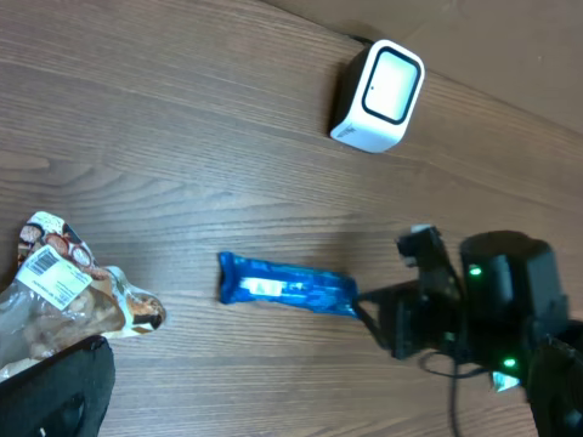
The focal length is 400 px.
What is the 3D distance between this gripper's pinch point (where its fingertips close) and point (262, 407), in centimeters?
43.0

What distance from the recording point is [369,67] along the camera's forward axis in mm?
480

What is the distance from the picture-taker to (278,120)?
51.1 centimetres

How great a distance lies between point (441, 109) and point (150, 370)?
56.6 cm

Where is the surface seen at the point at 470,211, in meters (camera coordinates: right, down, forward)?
(0.305, -0.011, 0.652)

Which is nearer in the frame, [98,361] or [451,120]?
[98,361]

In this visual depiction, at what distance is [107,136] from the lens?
42.6 cm

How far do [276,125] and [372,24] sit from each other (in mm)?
203

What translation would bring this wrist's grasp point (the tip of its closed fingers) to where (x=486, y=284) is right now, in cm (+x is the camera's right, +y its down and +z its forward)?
(15.6, 2.0, 21.9)

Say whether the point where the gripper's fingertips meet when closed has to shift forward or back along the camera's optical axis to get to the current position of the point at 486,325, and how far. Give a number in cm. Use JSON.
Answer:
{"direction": "forward", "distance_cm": 23.5}

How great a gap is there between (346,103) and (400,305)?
0.27 m

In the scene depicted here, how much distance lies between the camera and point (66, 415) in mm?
76

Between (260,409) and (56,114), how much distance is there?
39.4 cm

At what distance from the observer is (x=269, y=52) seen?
20.14 inches

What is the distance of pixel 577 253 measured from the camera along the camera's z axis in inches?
30.74

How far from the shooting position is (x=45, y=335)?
35.9cm

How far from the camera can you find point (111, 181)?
0.42 m

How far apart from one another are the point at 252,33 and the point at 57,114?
0.806ft

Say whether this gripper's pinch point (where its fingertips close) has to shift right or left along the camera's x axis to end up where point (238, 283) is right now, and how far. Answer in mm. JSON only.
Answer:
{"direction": "left", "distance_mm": 64}

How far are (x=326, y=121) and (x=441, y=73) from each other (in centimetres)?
25.0

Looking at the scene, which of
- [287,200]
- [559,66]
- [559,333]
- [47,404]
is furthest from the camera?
[559,66]

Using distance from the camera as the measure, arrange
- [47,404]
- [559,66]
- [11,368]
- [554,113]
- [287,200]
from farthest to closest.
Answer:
[554,113]
[559,66]
[287,200]
[11,368]
[47,404]

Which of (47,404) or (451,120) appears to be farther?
(451,120)

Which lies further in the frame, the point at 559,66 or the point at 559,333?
the point at 559,66

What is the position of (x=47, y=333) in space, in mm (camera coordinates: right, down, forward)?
(-214, 101, 358)

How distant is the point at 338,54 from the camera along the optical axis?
557mm

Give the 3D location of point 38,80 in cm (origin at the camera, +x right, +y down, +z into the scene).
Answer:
(-25.0, -13.6, 40.3)
